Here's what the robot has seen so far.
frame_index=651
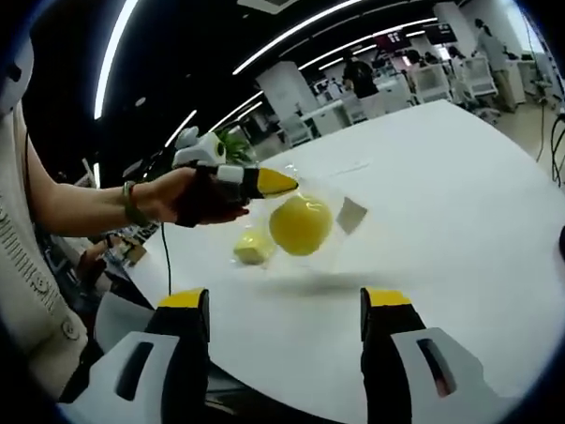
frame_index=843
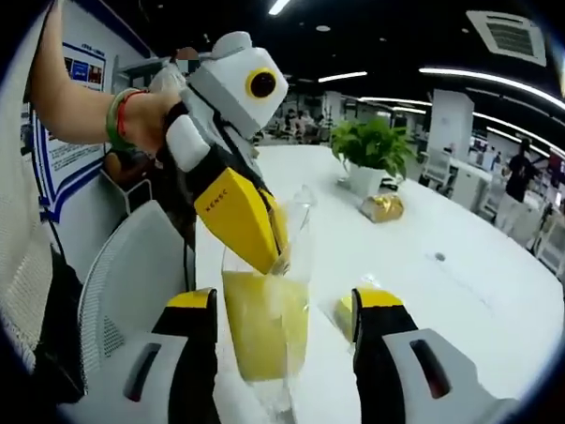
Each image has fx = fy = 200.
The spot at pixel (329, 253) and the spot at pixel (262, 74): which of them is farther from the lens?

spot at pixel (329, 253)

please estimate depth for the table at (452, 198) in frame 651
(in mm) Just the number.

250

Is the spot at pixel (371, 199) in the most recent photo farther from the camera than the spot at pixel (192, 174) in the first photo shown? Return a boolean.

True

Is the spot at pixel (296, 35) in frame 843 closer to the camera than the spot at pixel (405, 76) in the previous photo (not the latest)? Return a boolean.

False

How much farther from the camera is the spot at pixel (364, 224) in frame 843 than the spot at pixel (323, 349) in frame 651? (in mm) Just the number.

396

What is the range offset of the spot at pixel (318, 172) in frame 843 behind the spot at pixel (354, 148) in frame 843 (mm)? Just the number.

373

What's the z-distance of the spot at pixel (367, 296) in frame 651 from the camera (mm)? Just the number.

92

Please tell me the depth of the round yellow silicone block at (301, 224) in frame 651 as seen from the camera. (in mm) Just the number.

240

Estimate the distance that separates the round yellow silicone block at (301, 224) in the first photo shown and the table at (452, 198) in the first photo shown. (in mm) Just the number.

274

